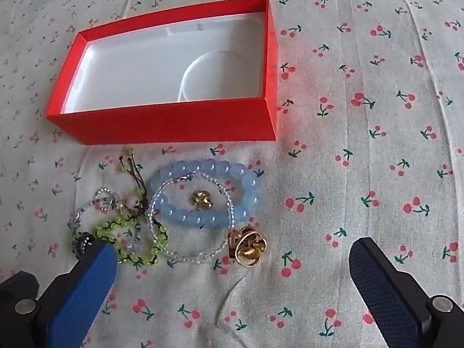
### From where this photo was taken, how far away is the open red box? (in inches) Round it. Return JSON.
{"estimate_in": 8}

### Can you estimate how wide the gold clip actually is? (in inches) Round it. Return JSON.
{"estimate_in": 1}

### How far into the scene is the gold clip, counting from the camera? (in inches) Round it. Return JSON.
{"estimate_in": 8}

